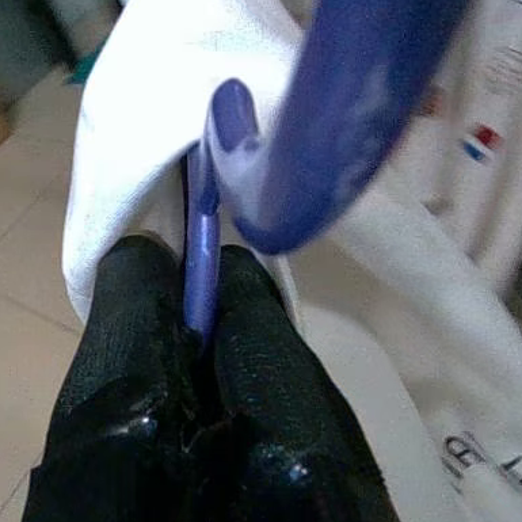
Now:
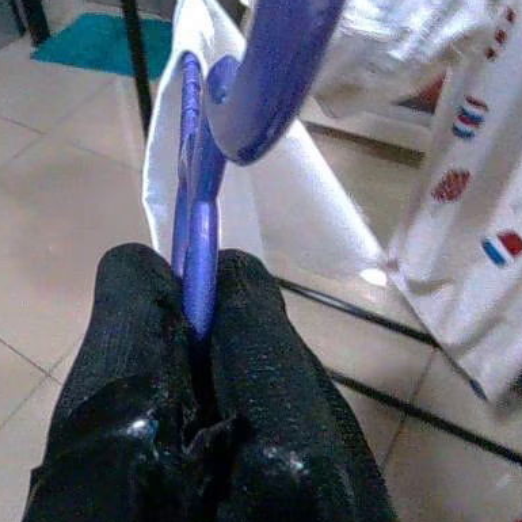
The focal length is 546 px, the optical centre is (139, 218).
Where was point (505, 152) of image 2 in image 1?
[460, 52]
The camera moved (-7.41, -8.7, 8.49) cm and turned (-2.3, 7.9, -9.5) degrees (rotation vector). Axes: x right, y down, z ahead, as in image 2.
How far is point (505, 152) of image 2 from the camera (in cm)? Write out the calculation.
In image 1: (460, 52)
Lens distortion: small
Corrected for the turn = (460, 52) rotated by (2.3, -7.9, 9.5) degrees = (391, 87)
Shift in x = 391 − 505 = -114 px
Pixels from centre = 391 − 139 = 252 px
Depth = (focal length × move right − pixels from centre × move ahead) ÷ shift = (546 × (-7.41) − 252 × 8.49) ÷ (-114) = (-4045.86 − 2139.48) ÷ (-114) = -6185.34 ÷ (-114) = 54.3 cm
